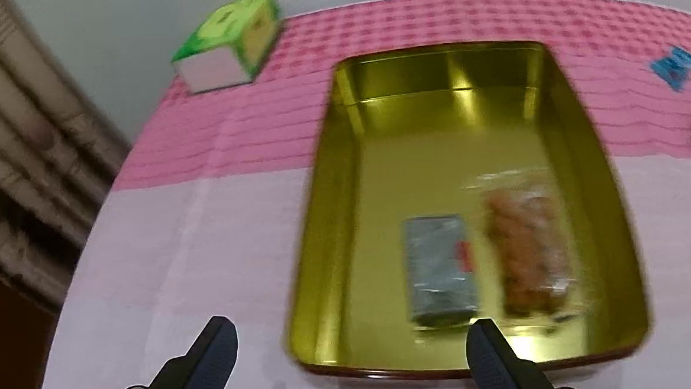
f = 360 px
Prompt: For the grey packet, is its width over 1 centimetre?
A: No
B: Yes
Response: B

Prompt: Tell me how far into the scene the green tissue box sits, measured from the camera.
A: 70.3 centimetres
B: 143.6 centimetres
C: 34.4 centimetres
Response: C

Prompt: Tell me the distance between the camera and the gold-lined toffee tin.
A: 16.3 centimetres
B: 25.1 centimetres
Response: B

